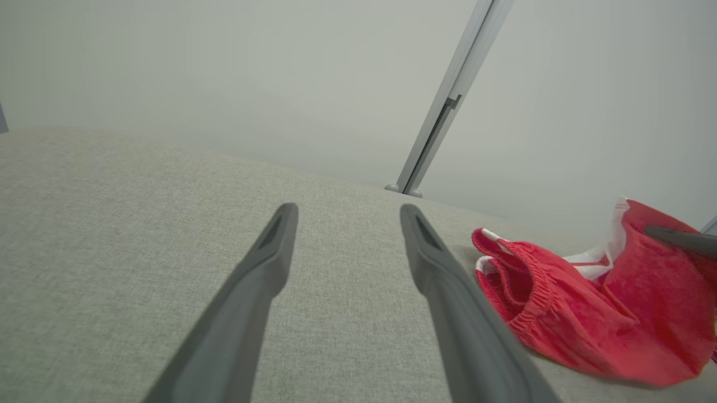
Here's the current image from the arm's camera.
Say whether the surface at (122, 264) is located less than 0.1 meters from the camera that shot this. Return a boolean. false
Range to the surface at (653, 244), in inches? 10.9 inches
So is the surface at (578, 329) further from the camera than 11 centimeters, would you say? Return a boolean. true
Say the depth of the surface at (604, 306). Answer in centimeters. 24.3 centimeters
